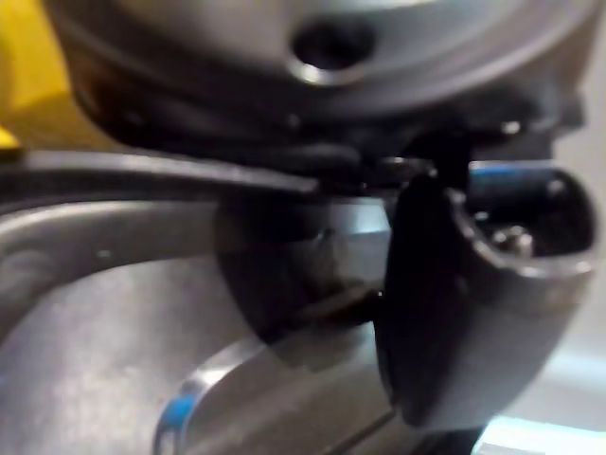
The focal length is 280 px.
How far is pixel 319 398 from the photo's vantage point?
9.6 cm

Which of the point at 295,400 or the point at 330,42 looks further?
the point at 295,400

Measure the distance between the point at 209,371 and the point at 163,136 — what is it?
57 millimetres

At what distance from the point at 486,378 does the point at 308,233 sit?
0.054m

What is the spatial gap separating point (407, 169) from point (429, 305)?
3.0 cm

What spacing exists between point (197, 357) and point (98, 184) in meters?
0.045

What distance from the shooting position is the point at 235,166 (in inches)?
2.45

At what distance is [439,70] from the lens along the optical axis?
43 millimetres

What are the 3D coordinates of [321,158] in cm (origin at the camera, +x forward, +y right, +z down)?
(5.9, 0.1, -1.7)

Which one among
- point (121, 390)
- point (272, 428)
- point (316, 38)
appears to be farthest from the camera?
point (272, 428)

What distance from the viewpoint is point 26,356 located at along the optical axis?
5.3 cm

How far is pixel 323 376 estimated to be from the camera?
95 mm

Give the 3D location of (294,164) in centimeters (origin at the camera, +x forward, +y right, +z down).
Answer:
(6.2, -0.5, -1.7)

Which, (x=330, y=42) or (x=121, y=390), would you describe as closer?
(x=330, y=42)

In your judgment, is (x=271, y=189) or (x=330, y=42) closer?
(x=330, y=42)

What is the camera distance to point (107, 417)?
6.2cm

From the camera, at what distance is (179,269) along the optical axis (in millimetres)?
67

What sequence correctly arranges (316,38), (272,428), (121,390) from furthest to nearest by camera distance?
1. (272,428)
2. (121,390)
3. (316,38)

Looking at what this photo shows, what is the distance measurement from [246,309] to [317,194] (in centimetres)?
3.7

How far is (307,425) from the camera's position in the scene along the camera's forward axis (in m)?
0.095

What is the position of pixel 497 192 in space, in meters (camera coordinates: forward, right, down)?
(0.051, 0.033, -0.009)

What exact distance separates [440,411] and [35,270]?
0.089 metres

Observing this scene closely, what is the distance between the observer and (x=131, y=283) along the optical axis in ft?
0.204
